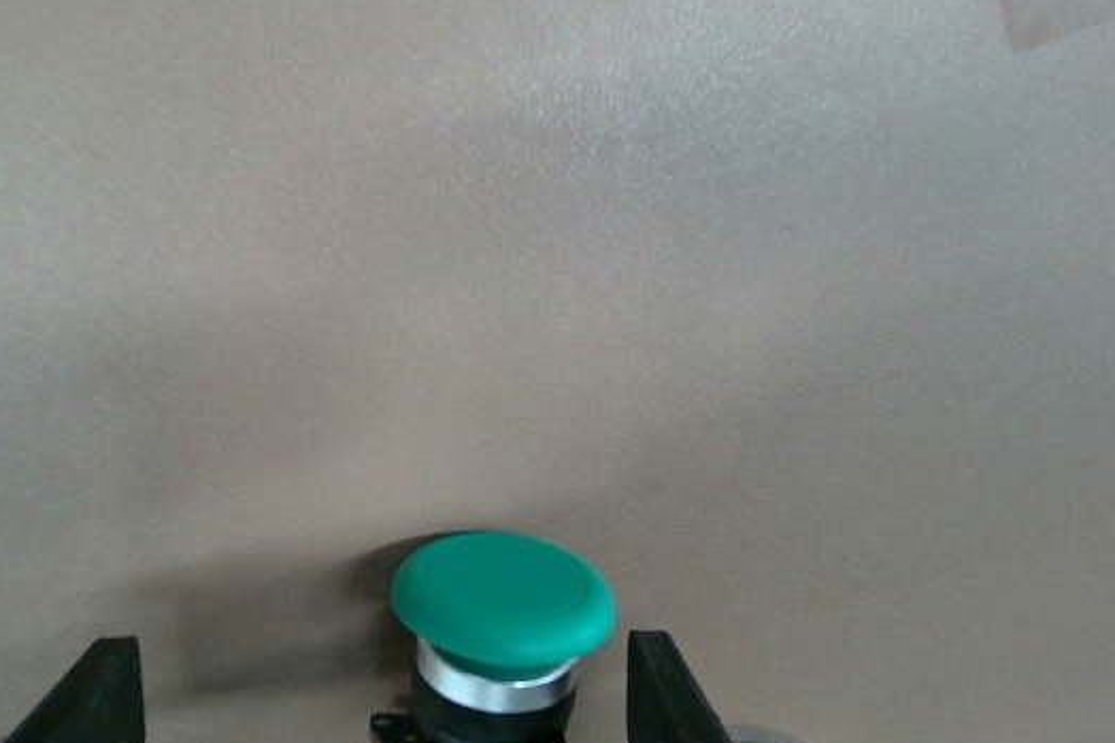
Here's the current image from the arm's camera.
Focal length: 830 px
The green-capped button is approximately 38 mm in width.
